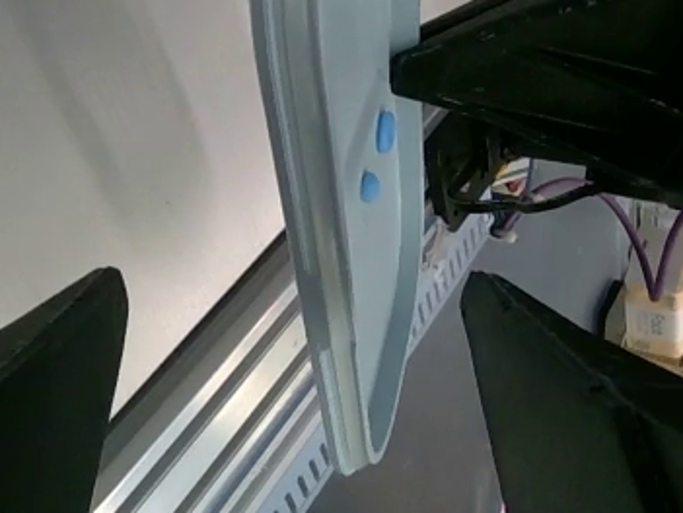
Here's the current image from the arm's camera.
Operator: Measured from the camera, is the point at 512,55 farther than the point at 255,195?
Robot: Nope
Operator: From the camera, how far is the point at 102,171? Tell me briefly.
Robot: 25.4 centimeters or so.
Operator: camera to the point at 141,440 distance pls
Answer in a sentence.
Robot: The camera is 30.1 centimeters from the point at 141,440.
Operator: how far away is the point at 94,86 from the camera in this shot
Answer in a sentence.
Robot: It's roughly 24.3 centimeters from the lens.
